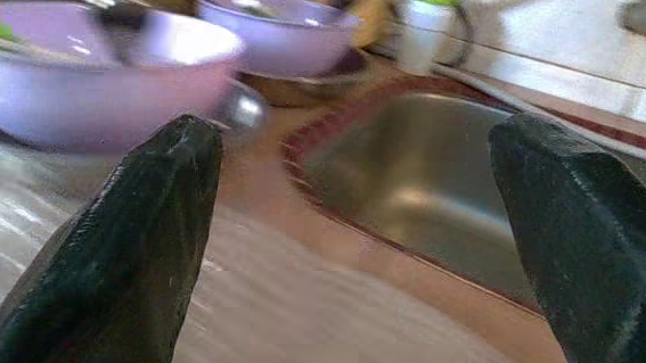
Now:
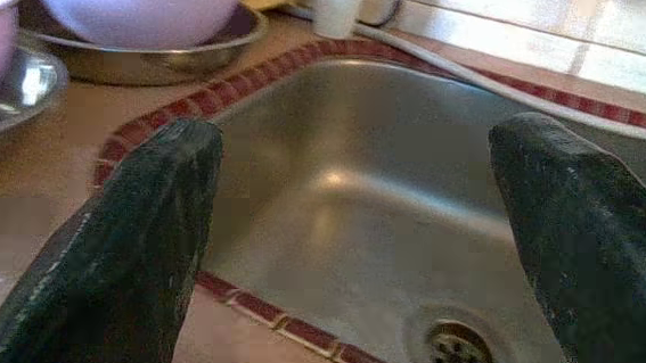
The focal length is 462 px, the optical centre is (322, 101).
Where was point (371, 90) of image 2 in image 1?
[447, 121]
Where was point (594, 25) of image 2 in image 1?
[645, 73]
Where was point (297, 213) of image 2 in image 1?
[380, 225]
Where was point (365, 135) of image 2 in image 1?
[438, 161]
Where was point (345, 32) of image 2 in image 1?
[425, 70]
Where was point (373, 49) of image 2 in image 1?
[449, 85]
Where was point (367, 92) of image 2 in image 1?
[443, 123]
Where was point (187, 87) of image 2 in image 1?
[317, 110]
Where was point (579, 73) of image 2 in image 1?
[632, 115]
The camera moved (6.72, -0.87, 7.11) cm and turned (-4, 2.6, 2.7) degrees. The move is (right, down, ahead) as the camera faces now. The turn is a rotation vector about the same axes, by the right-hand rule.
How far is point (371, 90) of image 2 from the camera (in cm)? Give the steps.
In image 1: (447, 121)
Lens distortion: small
Corrected for the turn = (447, 121) rotated by (4, -2.6, -2.7) degrees = (425, 83)
Parallax in x = 425 - 371 = 54 px
Pixels from centre = 425 - 322 = 103 px
Depth = (focal length × move right - pixels from centre × move ahead) / parallax = (462 × 6.72 - 103 × 7.11) / 54 = (3104.64 - 732.33) / 54 = 2372.31 / 54 = 43.9 cm
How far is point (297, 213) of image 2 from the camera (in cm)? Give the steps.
In image 1: (380, 225)
Lens distortion: small
Corrected for the turn = (380, 225) rotated by (4, -2.6, -2.7) degrees = (363, 188)
Parallax in x = 363 - 297 = 66 px
Pixels from centre = 363 - 322 = 41 px
Depth = (focal length × move right - pixels from centre × move ahead) / parallax = (462 × 6.72 - 41 × 7.11) / 66 = (3104.64 - 291.51) / 66 = 2813.13 / 66 = 42.6 cm
